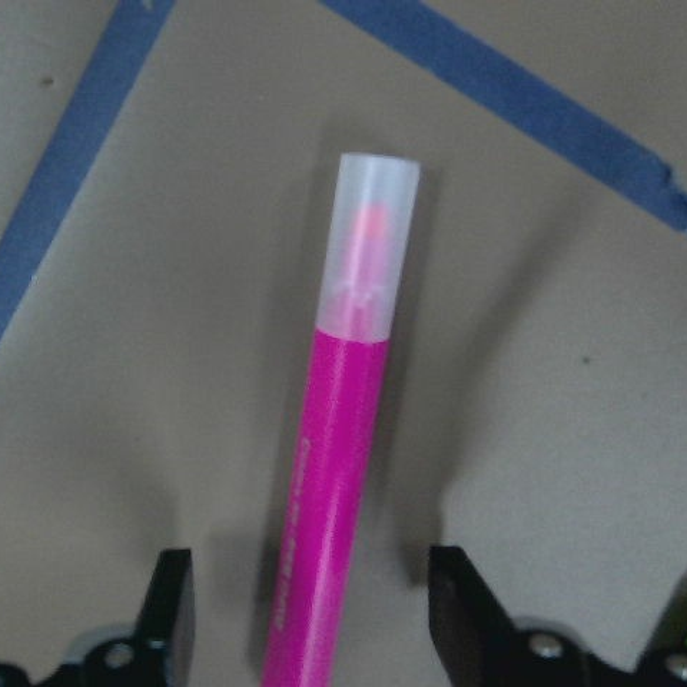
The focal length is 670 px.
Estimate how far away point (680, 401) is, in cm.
14.2
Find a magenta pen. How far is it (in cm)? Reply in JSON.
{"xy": [377, 186], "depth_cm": 13.1}
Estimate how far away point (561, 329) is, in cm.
14.1
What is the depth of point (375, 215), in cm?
13.3
